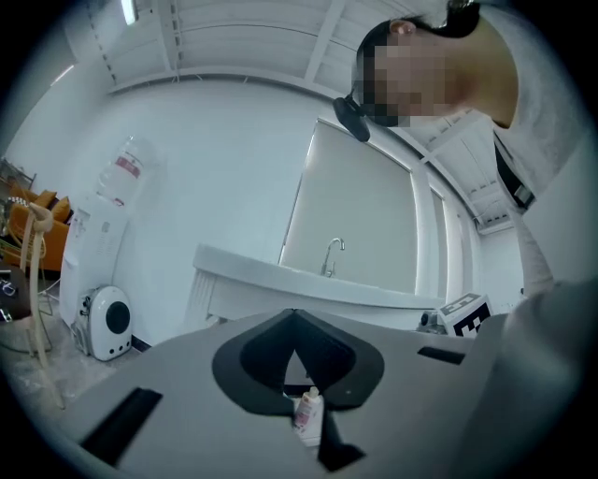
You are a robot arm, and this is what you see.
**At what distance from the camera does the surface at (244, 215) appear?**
around 31.8in

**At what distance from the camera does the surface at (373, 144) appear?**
around 58.7in

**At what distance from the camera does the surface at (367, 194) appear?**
around 51.0in

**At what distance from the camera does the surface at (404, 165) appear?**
around 63.0in

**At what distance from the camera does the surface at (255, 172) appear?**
around 34.8in

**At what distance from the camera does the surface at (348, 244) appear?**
around 44.0in

